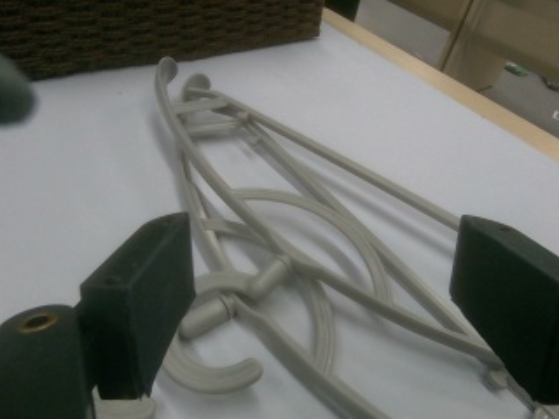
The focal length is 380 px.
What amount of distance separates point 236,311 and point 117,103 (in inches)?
9.32

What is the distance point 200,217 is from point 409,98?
289 millimetres

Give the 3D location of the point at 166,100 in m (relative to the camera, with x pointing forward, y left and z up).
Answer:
(0.326, 0.096, 0.093)

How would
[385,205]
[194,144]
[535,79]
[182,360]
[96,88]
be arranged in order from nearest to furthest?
1. [182,360]
2. [385,205]
3. [194,144]
4. [96,88]
5. [535,79]

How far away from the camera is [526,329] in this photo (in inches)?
2.93

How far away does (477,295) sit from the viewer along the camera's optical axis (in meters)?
0.09

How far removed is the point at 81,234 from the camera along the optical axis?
237mm

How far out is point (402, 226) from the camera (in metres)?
0.28

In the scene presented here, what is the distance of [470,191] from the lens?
1.031 ft

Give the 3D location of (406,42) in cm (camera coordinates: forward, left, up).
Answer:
(238.6, -80.5, 106.1)

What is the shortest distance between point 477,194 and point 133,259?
0.31m

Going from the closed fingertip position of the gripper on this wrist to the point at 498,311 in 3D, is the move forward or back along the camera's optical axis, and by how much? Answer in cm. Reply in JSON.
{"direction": "back", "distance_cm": 3.0}

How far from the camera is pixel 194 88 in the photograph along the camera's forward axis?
35.1cm

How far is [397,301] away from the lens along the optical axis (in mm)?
227

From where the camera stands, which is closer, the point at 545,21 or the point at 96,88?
the point at 96,88

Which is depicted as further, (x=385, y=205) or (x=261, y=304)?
(x=385, y=205)

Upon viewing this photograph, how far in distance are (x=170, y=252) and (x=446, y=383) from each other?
179 mm

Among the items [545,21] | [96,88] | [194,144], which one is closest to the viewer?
[194,144]

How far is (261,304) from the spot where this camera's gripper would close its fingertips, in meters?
0.11

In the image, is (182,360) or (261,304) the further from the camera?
(261,304)

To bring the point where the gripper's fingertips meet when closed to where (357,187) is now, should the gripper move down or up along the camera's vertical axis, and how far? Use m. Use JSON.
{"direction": "up", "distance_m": 0.024}

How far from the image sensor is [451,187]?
31.5 cm

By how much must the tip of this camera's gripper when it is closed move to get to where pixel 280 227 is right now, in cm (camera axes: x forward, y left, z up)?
(14.9, 1.1, -0.6)

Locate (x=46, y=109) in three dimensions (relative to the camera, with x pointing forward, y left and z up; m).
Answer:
(0.327, 0.199, 0.086)

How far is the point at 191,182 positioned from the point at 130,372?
21.7cm

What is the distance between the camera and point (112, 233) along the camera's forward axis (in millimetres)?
241

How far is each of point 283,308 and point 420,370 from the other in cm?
8.0
